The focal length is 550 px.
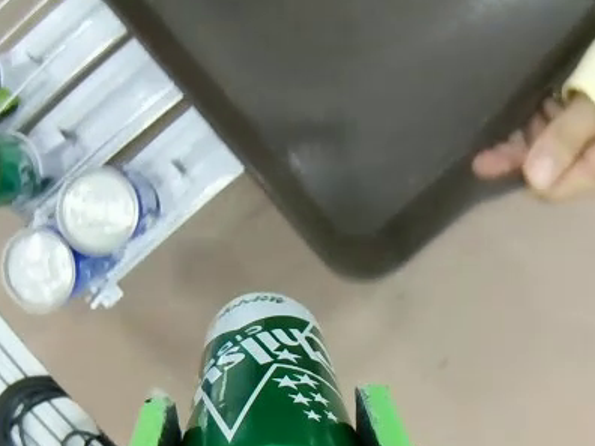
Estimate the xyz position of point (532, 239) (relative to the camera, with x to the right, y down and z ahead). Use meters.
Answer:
(0.206, 0.011, 0.451)

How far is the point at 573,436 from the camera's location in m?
0.448

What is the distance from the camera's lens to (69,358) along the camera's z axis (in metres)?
0.442

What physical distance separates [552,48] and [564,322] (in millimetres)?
241

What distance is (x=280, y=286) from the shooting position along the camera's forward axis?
47.1 centimetres

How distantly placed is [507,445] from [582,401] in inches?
3.28

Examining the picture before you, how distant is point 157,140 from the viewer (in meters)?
0.426

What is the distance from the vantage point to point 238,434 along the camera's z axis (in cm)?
10.9

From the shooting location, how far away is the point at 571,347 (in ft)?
1.468

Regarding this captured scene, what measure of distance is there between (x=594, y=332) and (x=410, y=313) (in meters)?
0.176

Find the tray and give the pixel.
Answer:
(328, 36)

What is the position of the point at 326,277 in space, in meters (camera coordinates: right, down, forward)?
(0.025, 0.046, 0.471)

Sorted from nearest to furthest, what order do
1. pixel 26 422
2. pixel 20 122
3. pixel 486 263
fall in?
pixel 20 122 < pixel 486 263 < pixel 26 422

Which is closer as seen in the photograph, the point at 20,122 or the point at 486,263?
the point at 20,122

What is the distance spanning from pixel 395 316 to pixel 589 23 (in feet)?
1.033

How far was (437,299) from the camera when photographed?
462 millimetres

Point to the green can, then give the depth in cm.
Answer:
[269, 427], 11.0 cm

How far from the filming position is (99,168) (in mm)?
303

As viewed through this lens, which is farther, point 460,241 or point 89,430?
point 89,430
